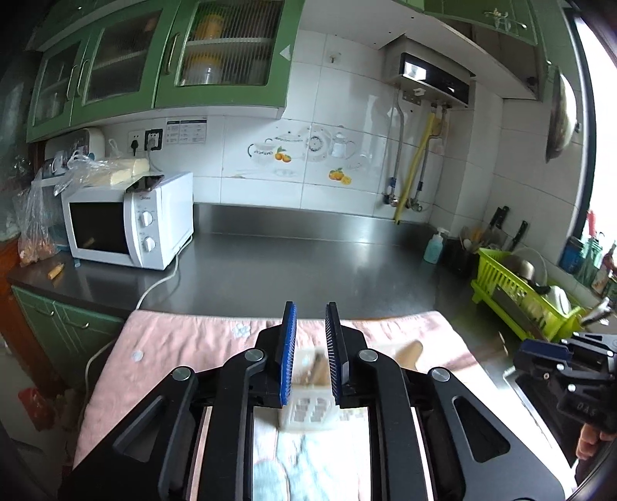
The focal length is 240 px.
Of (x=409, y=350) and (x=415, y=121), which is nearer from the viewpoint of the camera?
(x=409, y=350)

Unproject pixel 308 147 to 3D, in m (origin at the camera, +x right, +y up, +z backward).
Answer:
(-0.009, 0.399, -0.878)

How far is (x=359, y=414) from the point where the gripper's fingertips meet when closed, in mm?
245

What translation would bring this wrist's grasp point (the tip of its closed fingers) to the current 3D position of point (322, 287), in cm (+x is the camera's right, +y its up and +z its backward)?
(3.4, -7.5, -55.3)

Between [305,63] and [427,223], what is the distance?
3.047 feet

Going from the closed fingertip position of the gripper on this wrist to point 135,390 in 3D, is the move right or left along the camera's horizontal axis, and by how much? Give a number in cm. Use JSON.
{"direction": "left", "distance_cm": 29.1}

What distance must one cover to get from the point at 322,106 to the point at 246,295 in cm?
73.9

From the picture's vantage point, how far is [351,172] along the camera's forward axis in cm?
94.8

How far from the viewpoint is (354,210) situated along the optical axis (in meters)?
1.02

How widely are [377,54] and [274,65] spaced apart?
57.2 centimetres

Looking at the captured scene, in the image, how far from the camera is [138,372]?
29.4cm

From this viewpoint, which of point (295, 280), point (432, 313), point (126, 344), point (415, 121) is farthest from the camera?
point (415, 121)

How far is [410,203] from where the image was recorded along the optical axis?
102.3 cm

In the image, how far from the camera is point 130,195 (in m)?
0.49

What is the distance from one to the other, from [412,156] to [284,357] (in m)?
1.08

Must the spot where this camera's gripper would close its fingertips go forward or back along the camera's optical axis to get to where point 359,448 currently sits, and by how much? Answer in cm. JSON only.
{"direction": "forward", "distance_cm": 12.4}

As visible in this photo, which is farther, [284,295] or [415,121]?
[415,121]

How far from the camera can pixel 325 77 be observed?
75.5 cm

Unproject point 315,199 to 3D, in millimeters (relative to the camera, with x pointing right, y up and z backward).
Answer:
(18, 207, -976)

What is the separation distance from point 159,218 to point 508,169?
54.31 inches

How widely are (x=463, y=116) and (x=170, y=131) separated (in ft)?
4.13

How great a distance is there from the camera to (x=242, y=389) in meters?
0.06

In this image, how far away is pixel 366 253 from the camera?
958 millimetres

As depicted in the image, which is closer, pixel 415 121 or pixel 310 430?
pixel 310 430

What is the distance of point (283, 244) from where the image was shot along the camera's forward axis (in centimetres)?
93.0

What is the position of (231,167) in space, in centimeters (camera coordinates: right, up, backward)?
(-31.2, 32.0, -85.7)

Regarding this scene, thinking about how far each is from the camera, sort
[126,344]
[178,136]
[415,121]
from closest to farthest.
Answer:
[126,344]
[178,136]
[415,121]
